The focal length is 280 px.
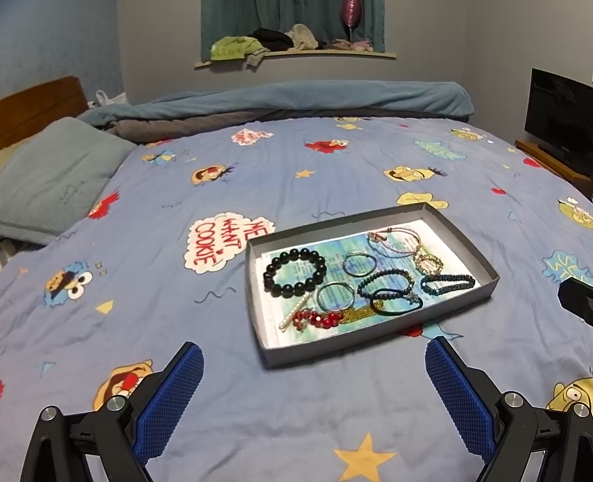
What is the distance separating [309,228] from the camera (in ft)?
1.339

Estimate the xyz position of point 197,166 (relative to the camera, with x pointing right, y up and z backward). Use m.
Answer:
(-0.280, 0.212, -0.739)

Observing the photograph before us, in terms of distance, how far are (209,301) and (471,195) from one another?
53.9 cm

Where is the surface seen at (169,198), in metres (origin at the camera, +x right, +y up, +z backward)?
(-0.295, 0.103, -0.600)

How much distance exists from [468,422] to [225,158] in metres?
0.810

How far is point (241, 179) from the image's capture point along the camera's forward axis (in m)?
0.642

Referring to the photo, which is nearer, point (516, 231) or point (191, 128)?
point (516, 231)

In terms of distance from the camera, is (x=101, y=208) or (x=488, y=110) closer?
(x=101, y=208)

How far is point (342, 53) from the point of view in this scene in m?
1.884

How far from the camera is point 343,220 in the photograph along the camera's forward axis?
41.4 cm

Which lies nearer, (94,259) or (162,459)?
(162,459)

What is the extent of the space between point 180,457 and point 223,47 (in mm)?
2343

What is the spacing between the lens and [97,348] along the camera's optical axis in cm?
28.3

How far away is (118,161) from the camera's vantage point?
0.848m

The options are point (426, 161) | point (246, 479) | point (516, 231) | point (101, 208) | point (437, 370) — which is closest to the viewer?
point (437, 370)

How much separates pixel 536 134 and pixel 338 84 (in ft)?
4.073

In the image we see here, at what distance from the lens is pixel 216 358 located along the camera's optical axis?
276 mm

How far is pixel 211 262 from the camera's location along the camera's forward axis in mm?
405

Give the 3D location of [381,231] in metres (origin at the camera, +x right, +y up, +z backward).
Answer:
(0.132, 0.015, -0.422)

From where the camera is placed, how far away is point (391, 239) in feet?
1.334

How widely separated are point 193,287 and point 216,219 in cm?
16.9

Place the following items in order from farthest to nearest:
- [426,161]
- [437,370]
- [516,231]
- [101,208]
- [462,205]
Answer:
1. [426,161]
2. [101,208]
3. [462,205]
4. [516,231]
5. [437,370]

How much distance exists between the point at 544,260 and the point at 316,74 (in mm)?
2169
